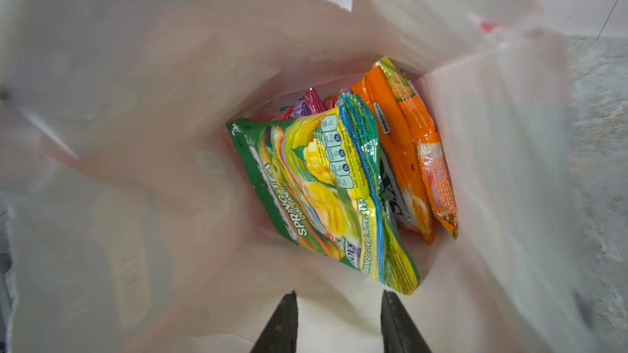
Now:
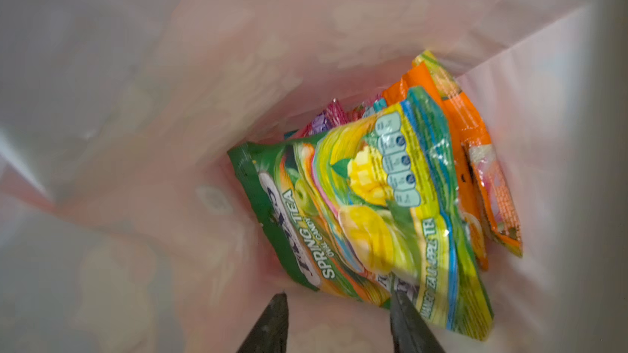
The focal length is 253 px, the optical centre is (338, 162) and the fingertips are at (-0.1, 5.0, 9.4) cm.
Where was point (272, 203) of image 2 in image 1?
[259, 171]
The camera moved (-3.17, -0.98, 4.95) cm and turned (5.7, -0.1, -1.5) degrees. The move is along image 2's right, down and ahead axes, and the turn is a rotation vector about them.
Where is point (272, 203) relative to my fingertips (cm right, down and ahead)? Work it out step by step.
Match in image 1: (259, 171)
Lens distortion: small, but non-square pixels can throw off triangulation
Depth ≈ 19.3 cm
Right of the camera ≈ -5.0 cm
Down from the camera ≈ 2.9 cm
Offset = (right, down, depth) − fingertips = (-5.0, 2.9, 19.3) − (-0.1, 5.0, 9.4) = (-4.9, -2.1, 9.9) cm
Between the fingers? no
